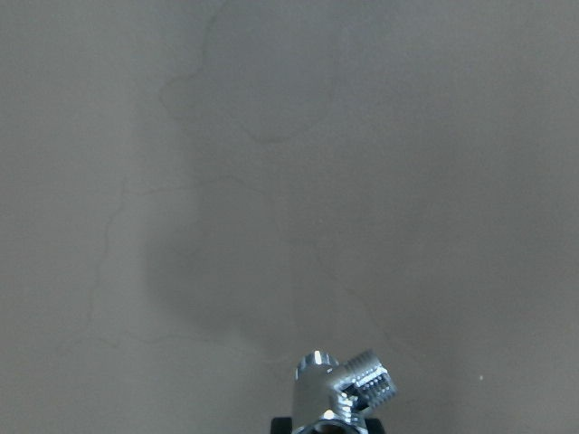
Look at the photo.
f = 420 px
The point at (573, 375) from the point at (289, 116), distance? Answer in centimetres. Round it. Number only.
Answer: 19
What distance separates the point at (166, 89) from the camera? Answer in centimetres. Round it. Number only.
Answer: 20
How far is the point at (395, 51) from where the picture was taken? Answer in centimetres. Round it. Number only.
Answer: 19
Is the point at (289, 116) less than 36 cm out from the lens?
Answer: yes
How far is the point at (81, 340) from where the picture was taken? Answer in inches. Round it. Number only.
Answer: 8
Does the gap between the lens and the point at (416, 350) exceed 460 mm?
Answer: no
